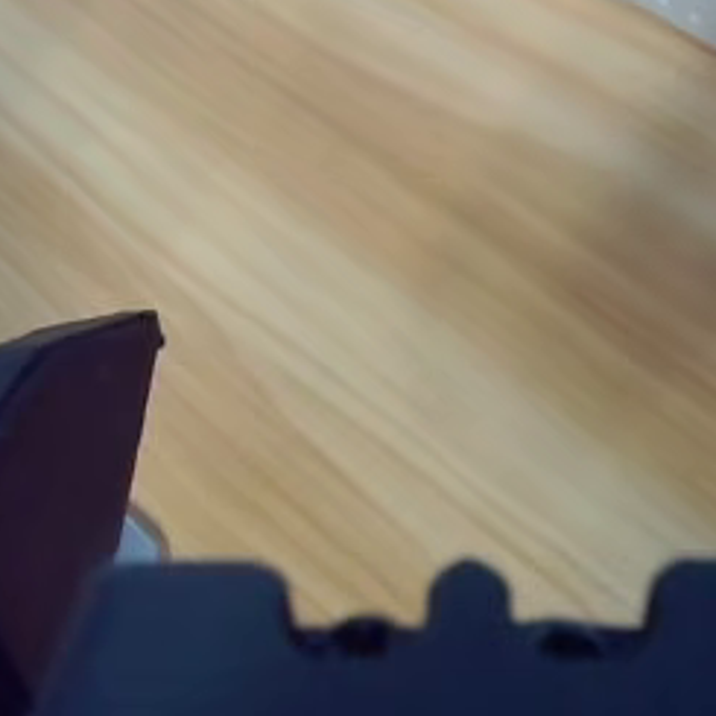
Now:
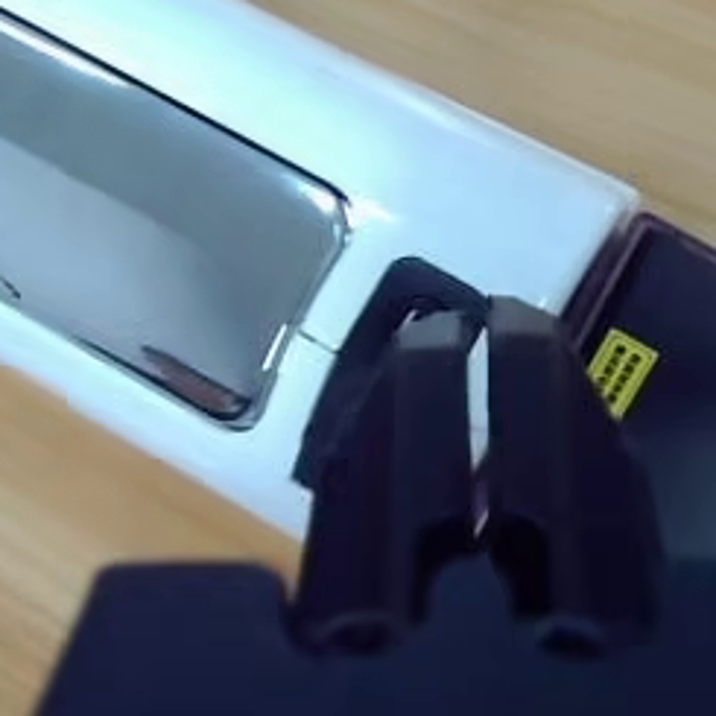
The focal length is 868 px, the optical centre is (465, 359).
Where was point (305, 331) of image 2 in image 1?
out of view
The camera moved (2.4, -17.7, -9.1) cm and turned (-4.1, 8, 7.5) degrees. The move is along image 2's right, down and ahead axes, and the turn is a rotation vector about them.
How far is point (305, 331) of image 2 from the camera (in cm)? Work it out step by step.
Same point in image 1: out of view, so can't triangulate
Depth: about 15.6 cm
